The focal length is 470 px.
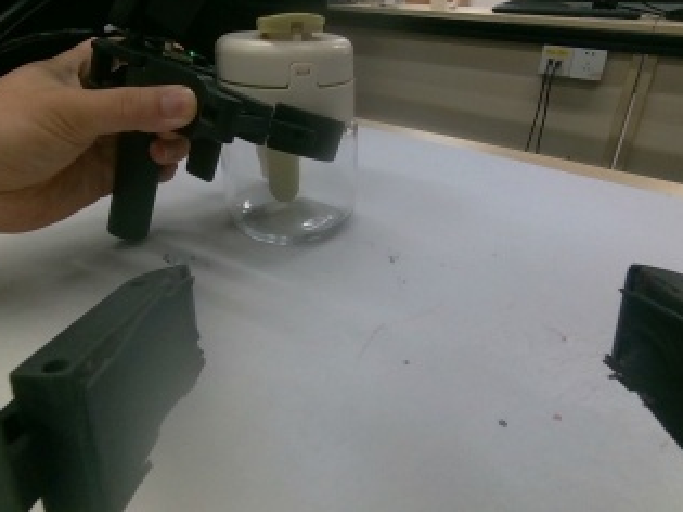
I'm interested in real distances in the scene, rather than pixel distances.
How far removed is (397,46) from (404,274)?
148.2 centimetres

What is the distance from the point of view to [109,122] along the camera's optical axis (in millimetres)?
211

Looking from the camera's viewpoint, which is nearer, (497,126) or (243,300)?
(243,300)

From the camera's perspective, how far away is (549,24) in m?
1.010

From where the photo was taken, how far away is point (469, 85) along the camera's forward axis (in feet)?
4.910

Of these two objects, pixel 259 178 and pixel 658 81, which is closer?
pixel 259 178

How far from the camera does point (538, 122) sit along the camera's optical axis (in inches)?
56.21

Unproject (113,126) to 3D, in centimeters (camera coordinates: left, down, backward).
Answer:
(10.1, -5.7, -21.2)

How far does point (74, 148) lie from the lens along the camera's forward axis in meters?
0.217

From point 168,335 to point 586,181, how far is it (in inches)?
15.63

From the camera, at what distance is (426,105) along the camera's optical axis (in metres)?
1.604

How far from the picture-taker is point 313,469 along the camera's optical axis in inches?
6.32

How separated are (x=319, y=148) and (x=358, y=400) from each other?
12.7 centimetres

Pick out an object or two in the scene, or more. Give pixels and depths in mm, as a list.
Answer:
- white lid [287, 59]: 236 mm

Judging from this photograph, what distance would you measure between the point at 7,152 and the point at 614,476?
269 millimetres

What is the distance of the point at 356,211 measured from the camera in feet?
1.108

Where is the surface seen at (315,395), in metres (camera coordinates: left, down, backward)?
(0.010, 0.056, -0.189)

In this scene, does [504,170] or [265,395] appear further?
[504,170]
